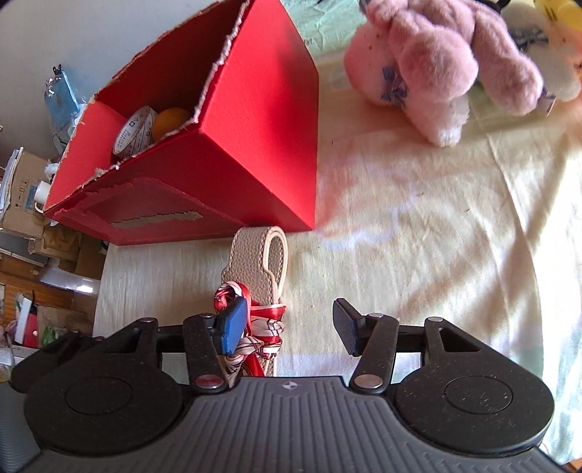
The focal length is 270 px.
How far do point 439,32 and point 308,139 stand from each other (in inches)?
5.31

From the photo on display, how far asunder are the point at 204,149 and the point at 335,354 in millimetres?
147

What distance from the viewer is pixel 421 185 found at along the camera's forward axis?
0.583ft

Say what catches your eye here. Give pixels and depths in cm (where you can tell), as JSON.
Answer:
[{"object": "pink plush", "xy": [437, 69], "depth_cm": 9.2}, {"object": "tape roll", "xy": [135, 133]}, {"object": "box", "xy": [233, 146], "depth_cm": 11.8}, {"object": "orange gourd", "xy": [171, 122], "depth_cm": 26.7}]

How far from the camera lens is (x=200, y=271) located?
240 millimetres

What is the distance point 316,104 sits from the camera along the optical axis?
239 mm

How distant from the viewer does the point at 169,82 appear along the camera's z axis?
0.27 m

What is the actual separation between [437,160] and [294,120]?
11.1cm

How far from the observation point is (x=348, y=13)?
28.3cm

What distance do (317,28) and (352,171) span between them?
25.7cm

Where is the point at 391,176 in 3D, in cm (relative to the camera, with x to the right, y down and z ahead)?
(7.5, -4.4, 19.0)

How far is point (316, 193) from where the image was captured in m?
0.21

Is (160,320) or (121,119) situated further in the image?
(121,119)

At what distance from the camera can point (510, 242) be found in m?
0.14

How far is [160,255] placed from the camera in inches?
10.79

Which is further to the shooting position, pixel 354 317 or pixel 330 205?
pixel 330 205

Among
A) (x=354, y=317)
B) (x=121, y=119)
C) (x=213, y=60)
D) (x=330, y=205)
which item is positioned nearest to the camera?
(x=354, y=317)

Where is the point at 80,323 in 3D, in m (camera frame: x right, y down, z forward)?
(-1.632, 0.682, 1.556)
